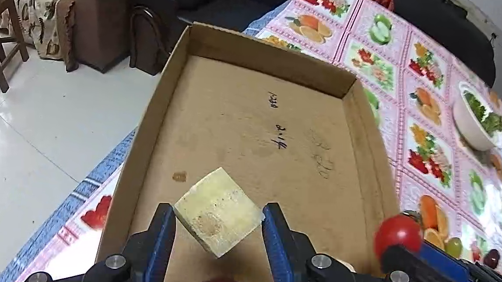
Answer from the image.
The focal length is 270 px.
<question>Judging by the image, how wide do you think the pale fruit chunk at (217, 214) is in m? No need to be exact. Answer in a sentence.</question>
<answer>The pale fruit chunk at (217, 214) is roughly 0.03 m across.</answer>
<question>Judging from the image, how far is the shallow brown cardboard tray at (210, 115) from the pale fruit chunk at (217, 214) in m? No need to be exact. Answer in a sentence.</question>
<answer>As the crow flies, the shallow brown cardboard tray at (210, 115) to the pale fruit chunk at (217, 214) is 0.15 m.</answer>
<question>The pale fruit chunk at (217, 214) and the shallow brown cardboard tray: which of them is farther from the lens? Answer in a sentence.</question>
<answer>Measured from the camera, the farther of the pale fruit chunk at (217, 214) and the shallow brown cardboard tray is the shallow brown cardboard tray.</answer>
